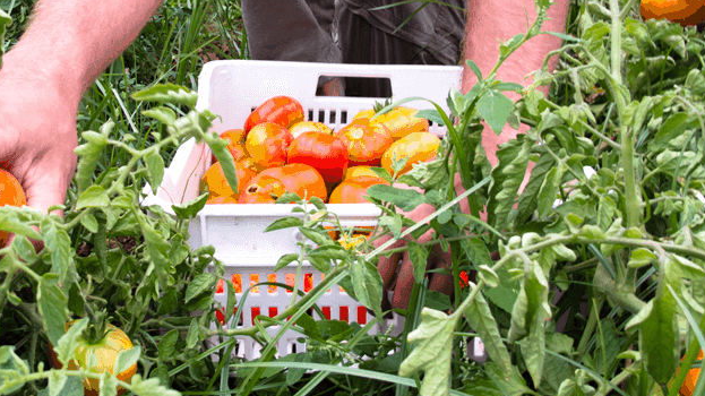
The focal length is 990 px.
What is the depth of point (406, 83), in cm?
142.5
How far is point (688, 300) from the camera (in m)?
0.580
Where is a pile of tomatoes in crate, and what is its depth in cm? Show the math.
Pixel: (317, 154)
Opposite edges: (206, 172), (439, 140)
Apparent size = sqrt((439 - 206)^2 + (172 - 140)^2) = 235 px
True size: about 27.8 cm
Depth = focal length * true size / apparent size = 990 * 27.8 / 235 = 117.1 cm
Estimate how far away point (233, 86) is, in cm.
142.0
